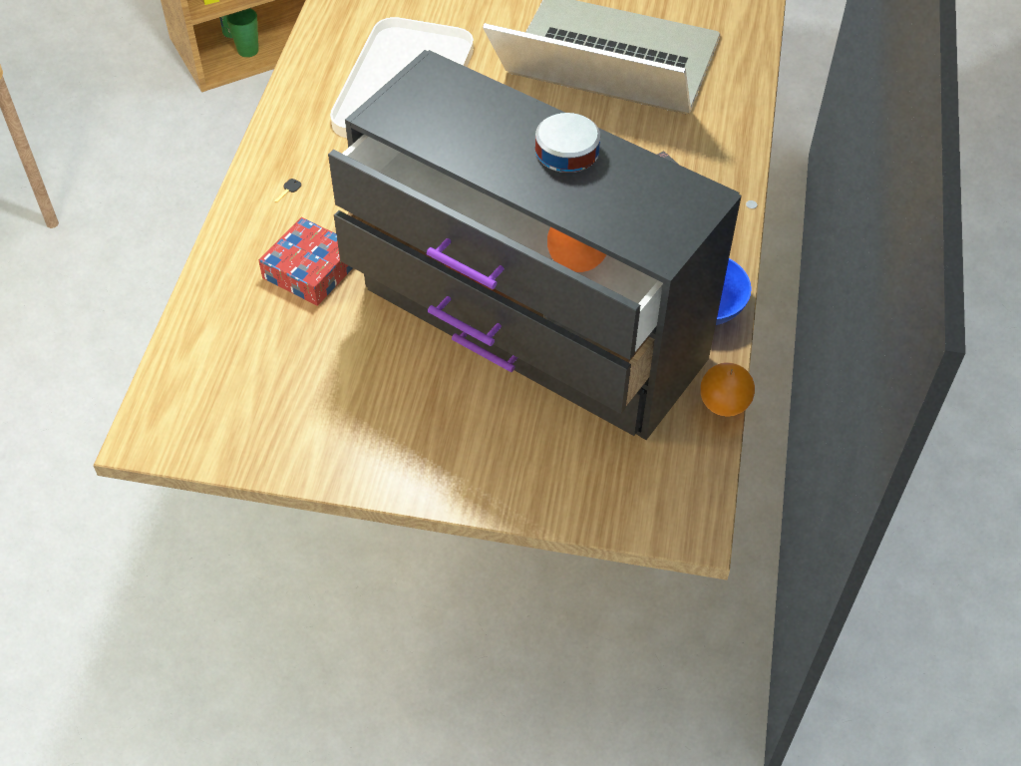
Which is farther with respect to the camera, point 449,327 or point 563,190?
point 449,327

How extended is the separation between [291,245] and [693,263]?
69.3cm

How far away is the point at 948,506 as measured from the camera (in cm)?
258.3

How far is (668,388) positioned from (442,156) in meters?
0.45

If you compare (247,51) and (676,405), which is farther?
(247,51)

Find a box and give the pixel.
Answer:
[305,261]

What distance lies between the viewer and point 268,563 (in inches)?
98.38

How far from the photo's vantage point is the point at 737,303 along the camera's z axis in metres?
2.02

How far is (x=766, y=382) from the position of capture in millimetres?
2767

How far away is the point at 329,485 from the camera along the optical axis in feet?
6.01

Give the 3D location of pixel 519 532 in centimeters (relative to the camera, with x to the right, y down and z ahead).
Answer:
(1.3, 20.2, 178.8)

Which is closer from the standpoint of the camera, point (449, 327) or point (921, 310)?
point (921, 310)

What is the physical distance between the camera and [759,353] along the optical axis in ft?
9.23

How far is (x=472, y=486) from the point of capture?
183.2cm

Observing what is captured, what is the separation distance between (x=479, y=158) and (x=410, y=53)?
28.89 inches

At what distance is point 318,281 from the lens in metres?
2.00

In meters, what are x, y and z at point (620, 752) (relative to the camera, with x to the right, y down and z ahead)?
(0.191, 0.639, 2.276)

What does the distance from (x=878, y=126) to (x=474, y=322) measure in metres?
0.73
